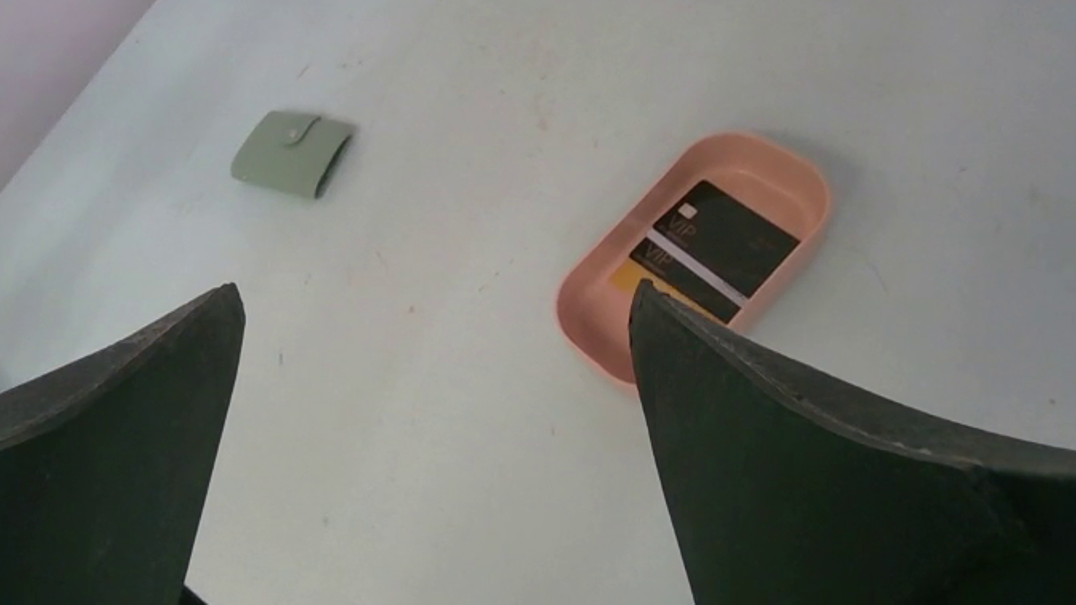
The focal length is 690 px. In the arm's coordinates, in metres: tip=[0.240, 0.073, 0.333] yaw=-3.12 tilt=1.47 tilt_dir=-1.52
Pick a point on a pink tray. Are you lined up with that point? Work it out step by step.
Pink tray: at (757, 173)
Spot straight below the gripper: (623, 528)
Error right in the picture ≈ 0.126 m
Error up in the picture ≈ 0.218 m
Picture right, in the arm's axes = (cos(yaw), sin(yaw)) = (cos(-3.12), sin(-3.12)) = (-1.000, -0.022)
Picture up, in the arm's axes = (-sin(yaw), cos(yaw)) = (0.022, -1.000)
Move = error right * picture right + error up * picture up = 0.126 * (-1.000, -0.022) + 0.218 * (0.022, -1.000) = (-0.121, -0.221) m
New position = tip + move = (0.240, 0.073) + (-0.121, -0.221) = (0.119, -0.148) m
Distance to move = sqrt((-0.121)^2 + (-0.221)^2) = 0.252 m
Lined up (within 0.02 m)? 0.252 >= 0.02, so no
